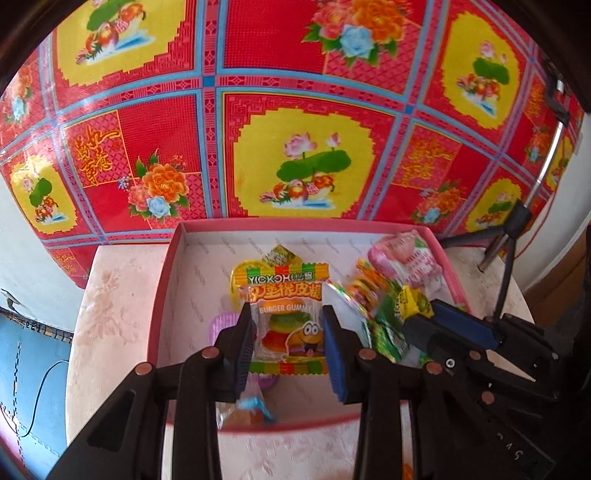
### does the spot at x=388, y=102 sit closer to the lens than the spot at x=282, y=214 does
Yes.

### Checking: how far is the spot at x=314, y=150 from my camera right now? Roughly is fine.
16 cm.

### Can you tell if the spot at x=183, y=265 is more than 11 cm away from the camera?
Yes.

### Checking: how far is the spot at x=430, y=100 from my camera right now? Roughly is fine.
12 cm.

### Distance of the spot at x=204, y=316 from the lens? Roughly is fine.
17 cm.

